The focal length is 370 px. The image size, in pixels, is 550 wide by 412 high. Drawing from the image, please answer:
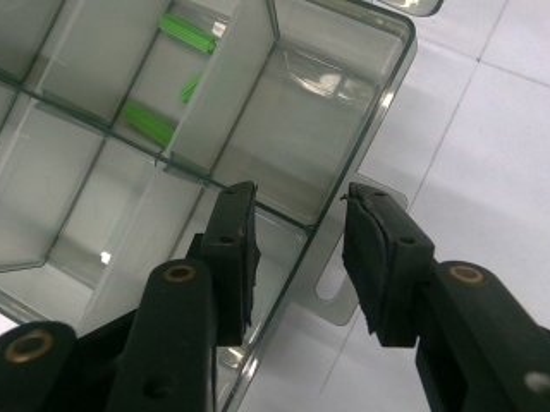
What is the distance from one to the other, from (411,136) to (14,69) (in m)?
0.166

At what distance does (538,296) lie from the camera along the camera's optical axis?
132 mm

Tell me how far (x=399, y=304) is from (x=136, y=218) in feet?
0.252

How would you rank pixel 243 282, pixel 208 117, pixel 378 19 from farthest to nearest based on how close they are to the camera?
pixel 208 117 > pixel 378 19 > pixel 243 282

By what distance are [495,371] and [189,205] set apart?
0.381 ft

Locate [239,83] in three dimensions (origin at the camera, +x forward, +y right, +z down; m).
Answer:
(0.135, -0.013, -0.045)

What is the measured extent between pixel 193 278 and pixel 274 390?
9.3 cm

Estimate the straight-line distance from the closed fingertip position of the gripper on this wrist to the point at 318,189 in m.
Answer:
0.034

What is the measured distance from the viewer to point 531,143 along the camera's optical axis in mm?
136

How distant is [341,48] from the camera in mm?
145

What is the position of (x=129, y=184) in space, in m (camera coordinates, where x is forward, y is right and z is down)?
(0.153, -0.060, -0.009)

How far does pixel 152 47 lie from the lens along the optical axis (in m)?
0.155

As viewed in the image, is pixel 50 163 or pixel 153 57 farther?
pixel 153 57

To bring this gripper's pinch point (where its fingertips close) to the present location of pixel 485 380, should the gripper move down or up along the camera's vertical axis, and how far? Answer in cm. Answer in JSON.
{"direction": "down", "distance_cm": 1.7}

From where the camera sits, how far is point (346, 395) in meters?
0.138

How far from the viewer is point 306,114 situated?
14.6 cm

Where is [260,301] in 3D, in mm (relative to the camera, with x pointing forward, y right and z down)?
(143, -6, 37)

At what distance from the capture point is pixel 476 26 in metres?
0.141

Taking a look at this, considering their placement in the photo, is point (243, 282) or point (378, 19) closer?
point (243, 282)

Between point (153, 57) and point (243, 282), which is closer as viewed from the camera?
point (243, 282)

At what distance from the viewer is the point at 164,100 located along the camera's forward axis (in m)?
0.153

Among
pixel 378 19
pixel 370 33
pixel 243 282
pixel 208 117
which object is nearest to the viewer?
pixel 243 282

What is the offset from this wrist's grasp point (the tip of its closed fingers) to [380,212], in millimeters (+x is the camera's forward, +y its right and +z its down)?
(-27, 16, -5)

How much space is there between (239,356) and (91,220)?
0.267 ft

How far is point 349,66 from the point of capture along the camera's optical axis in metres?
0.145

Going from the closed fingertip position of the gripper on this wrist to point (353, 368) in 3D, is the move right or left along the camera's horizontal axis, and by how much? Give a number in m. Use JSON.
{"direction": "right", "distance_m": 0.021}

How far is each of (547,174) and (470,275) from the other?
9.3 cm
